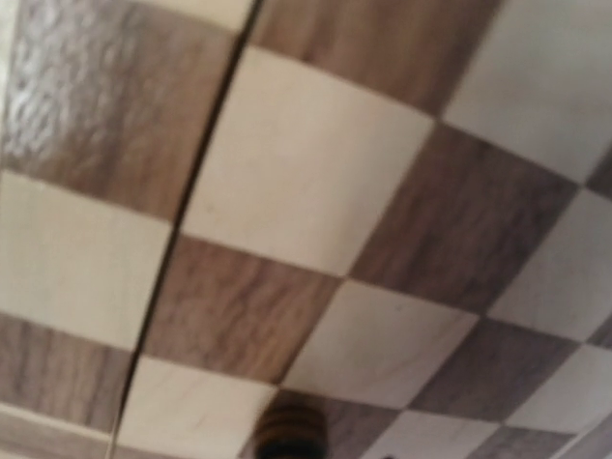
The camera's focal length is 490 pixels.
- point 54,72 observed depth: 2.4 inches
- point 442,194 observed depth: 3.0 inches
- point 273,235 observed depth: 3.0 inches
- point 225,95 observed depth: 2.5 inches
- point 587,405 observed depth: 4.5 inches
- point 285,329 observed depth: 3.5 inches
